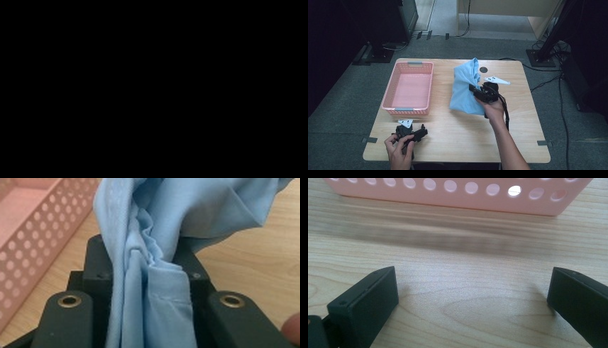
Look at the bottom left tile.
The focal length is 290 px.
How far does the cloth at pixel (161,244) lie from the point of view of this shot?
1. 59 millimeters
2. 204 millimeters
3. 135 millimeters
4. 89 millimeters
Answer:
4. 89 millimeters
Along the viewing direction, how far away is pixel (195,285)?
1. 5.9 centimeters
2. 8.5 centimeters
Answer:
2. 8.5 centimeters
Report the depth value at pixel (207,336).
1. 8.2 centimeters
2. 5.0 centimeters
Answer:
1. 8.2 centimeters
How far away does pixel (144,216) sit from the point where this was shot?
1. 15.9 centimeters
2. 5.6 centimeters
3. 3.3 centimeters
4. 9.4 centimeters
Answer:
4. 9.4 centimeters
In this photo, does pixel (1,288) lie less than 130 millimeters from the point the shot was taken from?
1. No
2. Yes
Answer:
1. No
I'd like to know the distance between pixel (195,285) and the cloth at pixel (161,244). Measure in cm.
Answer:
1.6 centimeters
